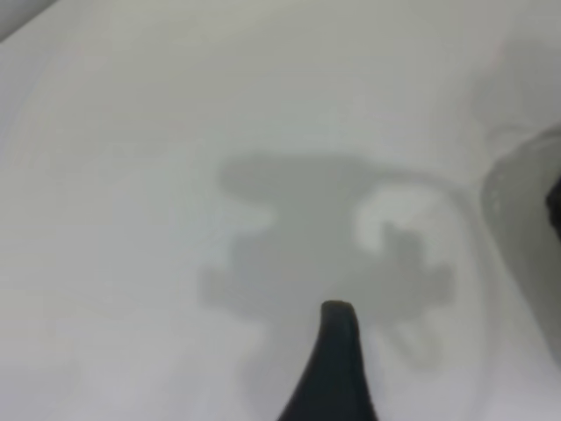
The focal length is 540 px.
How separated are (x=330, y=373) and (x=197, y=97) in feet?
0.920

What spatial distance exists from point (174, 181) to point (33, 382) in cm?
15.1

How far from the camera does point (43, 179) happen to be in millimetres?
352

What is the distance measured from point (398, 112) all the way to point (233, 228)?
124mm

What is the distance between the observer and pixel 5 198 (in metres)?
0.353

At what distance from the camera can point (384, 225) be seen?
324 mm

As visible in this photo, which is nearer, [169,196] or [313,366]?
[313,366]

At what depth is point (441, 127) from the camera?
327 mm

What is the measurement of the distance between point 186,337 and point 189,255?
0.165ft

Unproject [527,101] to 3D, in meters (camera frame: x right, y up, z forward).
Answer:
(0.147, 0.065, 0.323)

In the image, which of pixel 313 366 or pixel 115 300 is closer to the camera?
pixel 313 366

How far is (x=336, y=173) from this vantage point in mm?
332

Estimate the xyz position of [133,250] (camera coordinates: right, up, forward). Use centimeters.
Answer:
(-9.2, -2.5, 34.0)

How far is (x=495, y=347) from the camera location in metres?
0.308

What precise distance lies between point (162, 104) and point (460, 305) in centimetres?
22.2

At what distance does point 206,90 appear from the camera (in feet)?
1.141

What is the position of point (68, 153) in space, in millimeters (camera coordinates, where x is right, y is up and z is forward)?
(-137, 37, 353)

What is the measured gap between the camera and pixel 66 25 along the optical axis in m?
0.366

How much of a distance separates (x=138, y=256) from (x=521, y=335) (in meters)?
0.233

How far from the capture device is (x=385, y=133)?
1.084ft
